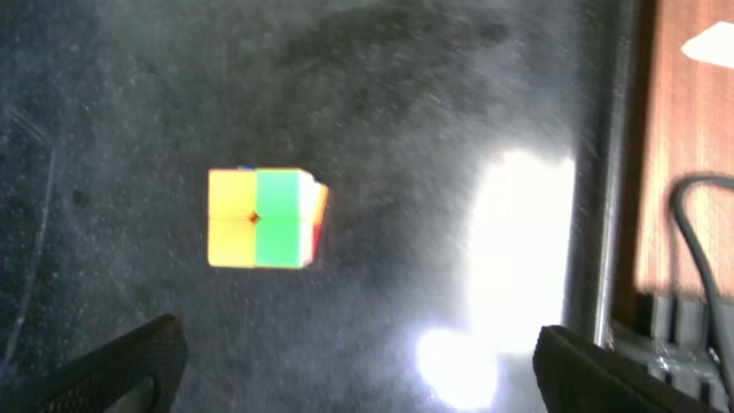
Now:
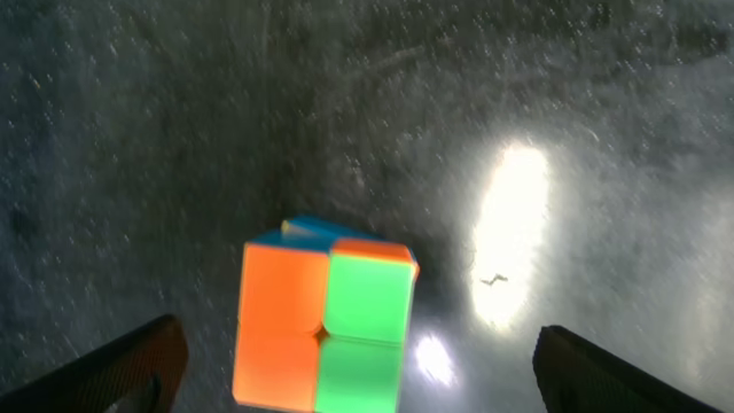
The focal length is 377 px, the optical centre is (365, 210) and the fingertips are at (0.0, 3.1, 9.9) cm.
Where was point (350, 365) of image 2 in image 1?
[271, 233]
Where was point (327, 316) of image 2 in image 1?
[257, 206]
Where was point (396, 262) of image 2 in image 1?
[291, 170]
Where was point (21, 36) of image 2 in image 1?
[76, 80]
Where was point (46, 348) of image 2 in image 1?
[97, 279]
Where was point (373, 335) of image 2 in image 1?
[282, 213]
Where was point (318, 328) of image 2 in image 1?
[252, 214]
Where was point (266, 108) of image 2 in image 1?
[229, 106]
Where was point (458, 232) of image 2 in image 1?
[357, 171]
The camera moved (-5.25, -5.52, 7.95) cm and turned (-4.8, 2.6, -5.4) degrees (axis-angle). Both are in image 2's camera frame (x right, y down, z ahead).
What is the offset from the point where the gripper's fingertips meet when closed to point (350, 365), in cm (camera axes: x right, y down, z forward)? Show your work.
In image 1: (271, 233)
Lens distortion: small
Without the rotation = (271, 233) rotated by (4.8, -2.6, 5.4) degrees = (252, 192)
Parallax in y = 192 - 365 = -173 px
Pixels from centre = 192 - 210 = -18 px
Depth = (focal length * move down - pixels from centre * move ahead) / parallax = (377 * (-5.52) - (-18) * 7.95) / (-173) = (-2081.04 - (-143.1)) / (-173) = -1937.94 / (-173) = 11.2 cm
Right of the camera = (x - centre x) * depth / focal length = (350 - 365) * 11.2 / 377 = -0.4 cm
Down from the camera = (y - centre y) * depth / focal length = (365 - 210) * 11.2 / 377 = 4.6 cm
Offset = (right, down, depth) - fingertips = (-0.4, 4.6, 11.2) - (0.0, 3.1, 9.9) = (-0.4, 1.5, 1.3) cm
Between the fingers? no
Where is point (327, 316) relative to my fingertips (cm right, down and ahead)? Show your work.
In image 1: (257, 206)
Lens distortion: small
Without the rotation = (257, 206) rotated by (4.8, -2.6, 5.4) degrees = (240, 163)
Parallax in y = 163 - 316 = -153 px
Pixels from centre = 163 - 210 = -47 px
Depth = (focal length * move down - pixels from centre * move ahead) / parallax = (377 * (-5.52) - (-47) * 7.95) / (-153) = (-2081.04 - (-373.65)) / (-153) = -1707.39 / (-153) = 11.2 cm
Right of the camera = (x - centre x) * depth / focal length = (327 - 365) * 11.2 / 377 = -1.1 cm
Down from the camera = (y - centre y) * depth / focal length = (316 - 210) * 11.2 / 377 = 3.1 cm
Offset = (right, down, depth) - fingertips = (-1.1, 3.1, 11.2) - (0.0, 3.1, 9.9) = (-1.1, 0.0, 1.3) cm
Between the fingers? maybe
